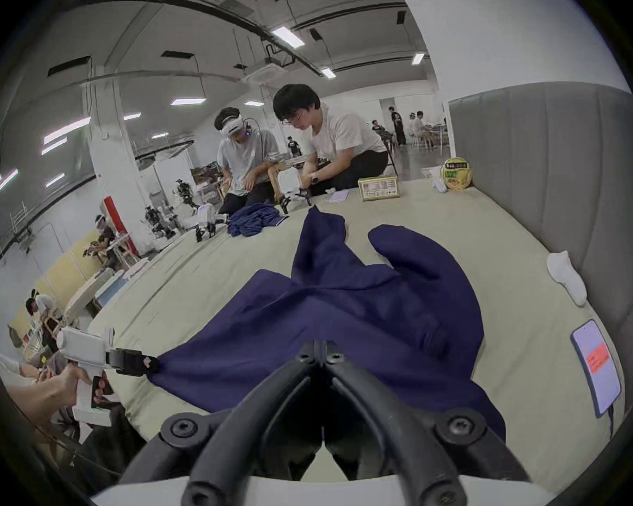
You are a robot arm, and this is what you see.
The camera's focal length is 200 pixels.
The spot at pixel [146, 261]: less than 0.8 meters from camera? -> no
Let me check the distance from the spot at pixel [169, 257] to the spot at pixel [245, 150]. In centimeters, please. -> approx. 95.0 centimeters
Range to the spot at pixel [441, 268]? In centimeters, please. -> approx. 30.5 centimeters
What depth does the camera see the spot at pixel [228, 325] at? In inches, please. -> approx. 14.2 inches
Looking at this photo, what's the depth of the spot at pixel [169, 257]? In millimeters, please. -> approx. 969 millimeters
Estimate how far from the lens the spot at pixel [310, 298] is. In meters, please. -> approx. 0.348 meters
